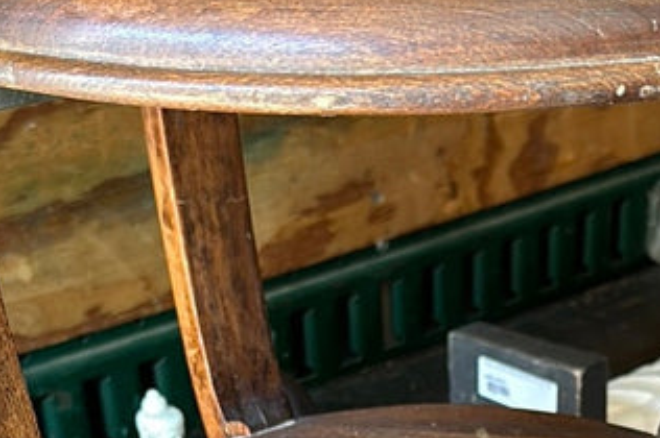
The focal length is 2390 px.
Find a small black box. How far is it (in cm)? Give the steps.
Location: (525, 372)
Edges: (448, 355), (604, 391)
Size in the image = sqrt((604 - 448)^2 + (391 - 355)^2) = 160 px
Physical size: about 9.8 cm
Depth = focal length * physical size / size in the image = 2390 * 9.8 / 160 = 146.4 cm
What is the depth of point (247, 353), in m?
1.180
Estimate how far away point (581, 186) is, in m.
1.894
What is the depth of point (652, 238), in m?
1.994
